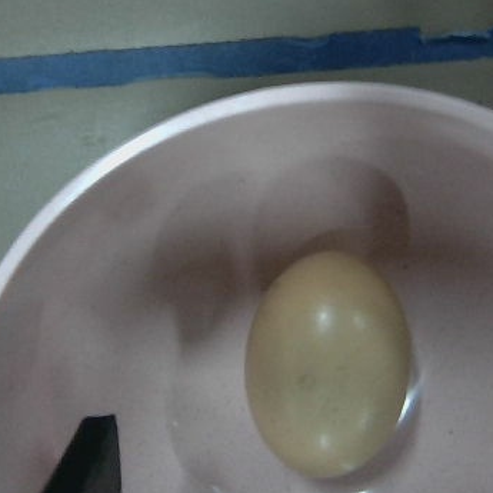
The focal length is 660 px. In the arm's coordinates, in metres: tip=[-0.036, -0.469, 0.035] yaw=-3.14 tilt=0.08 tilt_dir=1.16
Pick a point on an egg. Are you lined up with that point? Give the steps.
Egg: at (330, 340)
Going straight down, the gripper lands at: (313, 425)
Error right in the picture ≈ 0.005 m
Error up in the picture ≈ 0.021 m
Picture right, in the arm's axes = (cos(yaw), sin(yaw)) = (cos(-3.14), sin(-3.14)) = (-1.000, -0.002)
Picture up, in the arm's axes = (-sin(yaw), cos(yaw)) = (0.002, -1.000)
Move = error right × picture right + error up × picture up = 0.005 × (-1.000, -0.002) + 0.021 × (0.002, -1.000) = (-0.005, -0.021) m
New position = tip + move = (-0.036, -0.469) + (-0.005, -0.021) = (-0.041, -0.490) m
Distance to move = √((-0.005)² + (-0.021)²) = 0.022 m
Lined up (within 0.02 m)? 0.022 ≥ 0.02, so no
